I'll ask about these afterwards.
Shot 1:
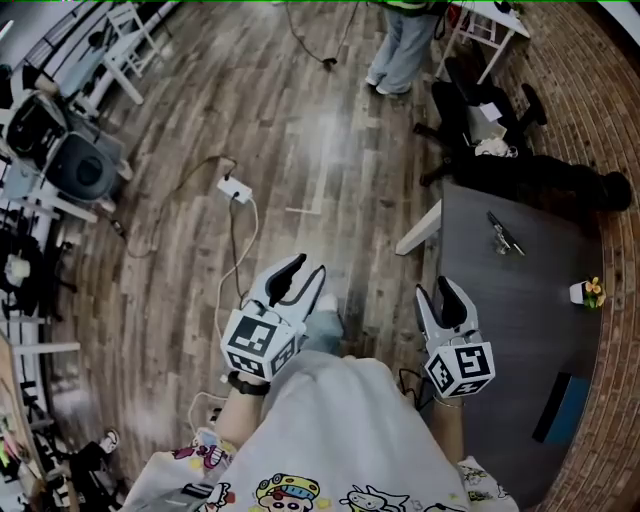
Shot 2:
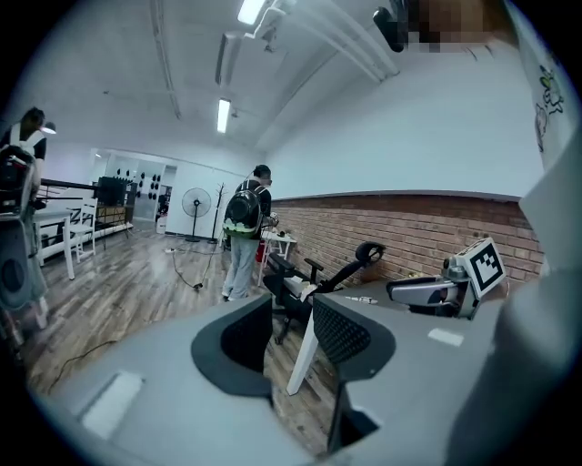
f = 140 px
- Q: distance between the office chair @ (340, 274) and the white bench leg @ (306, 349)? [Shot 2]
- About 1.4 ft.
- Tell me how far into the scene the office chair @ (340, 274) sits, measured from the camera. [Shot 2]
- The office chair @ (340, 274) sits about 2.5 ft away.
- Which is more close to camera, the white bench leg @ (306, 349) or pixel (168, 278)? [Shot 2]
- The white bench leg @ (306, 349) sits closer.
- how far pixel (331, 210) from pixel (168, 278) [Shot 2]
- ~7.2 ft
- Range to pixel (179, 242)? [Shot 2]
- Somewhere near 8.7 ft.
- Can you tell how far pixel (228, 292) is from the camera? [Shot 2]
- The camera is 4.7 ft from pixel (228, 292).
